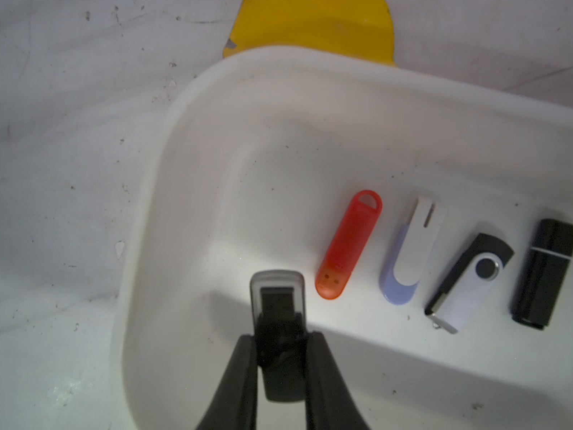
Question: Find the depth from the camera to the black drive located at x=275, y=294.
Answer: Approximately 8.5 cm.

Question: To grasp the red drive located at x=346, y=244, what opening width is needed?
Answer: My estimate is 1.8 cm.

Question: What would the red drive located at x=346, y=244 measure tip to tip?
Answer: About 6.6 cm.

